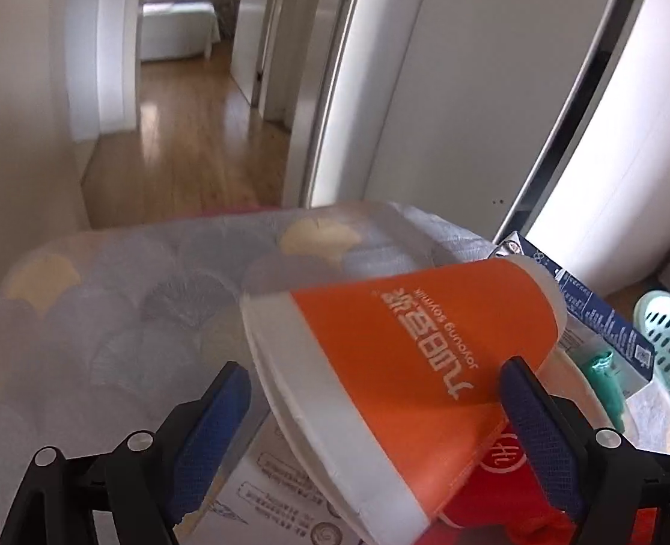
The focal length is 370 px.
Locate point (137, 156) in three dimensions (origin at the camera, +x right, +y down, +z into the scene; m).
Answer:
(-1.046, -0.590, 1.668)

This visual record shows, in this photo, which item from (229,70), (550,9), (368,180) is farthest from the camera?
(229,70)

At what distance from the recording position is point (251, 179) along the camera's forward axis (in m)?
1.658

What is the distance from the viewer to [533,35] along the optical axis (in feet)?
1.691

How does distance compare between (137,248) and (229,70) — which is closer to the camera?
(137,248)

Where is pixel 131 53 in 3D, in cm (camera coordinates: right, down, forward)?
(-116.7, -118.7, 155.4)

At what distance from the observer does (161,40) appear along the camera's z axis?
2580 millimetres

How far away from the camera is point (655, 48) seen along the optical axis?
1.271ft

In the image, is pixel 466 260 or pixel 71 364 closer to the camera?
pixel 71 364

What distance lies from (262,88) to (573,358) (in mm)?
2344

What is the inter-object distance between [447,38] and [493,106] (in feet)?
0.805

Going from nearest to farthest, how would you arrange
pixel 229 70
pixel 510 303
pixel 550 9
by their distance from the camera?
pixel 510 303
pixel 550 9
pixel 229 70

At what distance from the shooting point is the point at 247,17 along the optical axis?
219.3 cm

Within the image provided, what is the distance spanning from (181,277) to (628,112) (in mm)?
779

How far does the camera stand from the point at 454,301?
0.419 feet

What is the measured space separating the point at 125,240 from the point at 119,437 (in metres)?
0.130

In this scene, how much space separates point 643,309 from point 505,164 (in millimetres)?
433

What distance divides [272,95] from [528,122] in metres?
1.798

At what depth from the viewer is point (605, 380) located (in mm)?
161

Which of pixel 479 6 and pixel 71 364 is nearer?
pixel 71 364

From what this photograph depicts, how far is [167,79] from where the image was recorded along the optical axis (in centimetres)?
249.3

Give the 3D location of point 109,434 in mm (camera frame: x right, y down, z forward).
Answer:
(-112, 78, 143)

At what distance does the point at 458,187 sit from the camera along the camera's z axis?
0.809 meters
